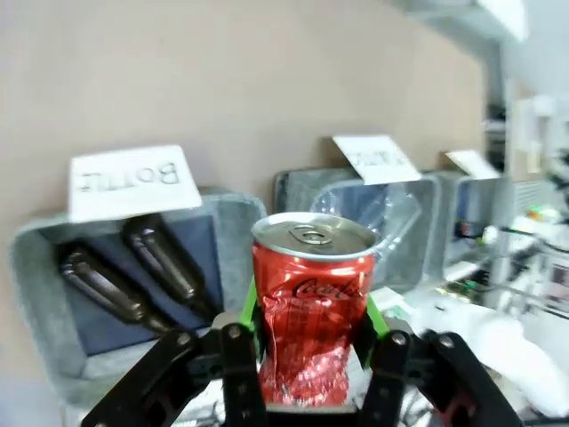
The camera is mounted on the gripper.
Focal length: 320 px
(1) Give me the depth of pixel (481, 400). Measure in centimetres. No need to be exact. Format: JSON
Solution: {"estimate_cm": 7}
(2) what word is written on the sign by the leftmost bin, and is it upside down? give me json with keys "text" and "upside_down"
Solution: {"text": "BOTTLE", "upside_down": true}
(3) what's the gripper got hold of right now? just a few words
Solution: a crumpled red coca-cola can
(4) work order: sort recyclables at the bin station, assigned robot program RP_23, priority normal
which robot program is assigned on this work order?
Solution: the assigned robot program is RP_23.
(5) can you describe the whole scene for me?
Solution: it looks like a sorting setup, with a row of grey bins along a tan surface and white paper signs by them. the nearest bin holds two dark brown bottles and the next one has some clear plastic in it. a gripper is holding up an item in front of the bins, and the right side is a blurry, cluttered area.
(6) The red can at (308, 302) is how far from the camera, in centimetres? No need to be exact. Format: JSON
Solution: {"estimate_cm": 12}
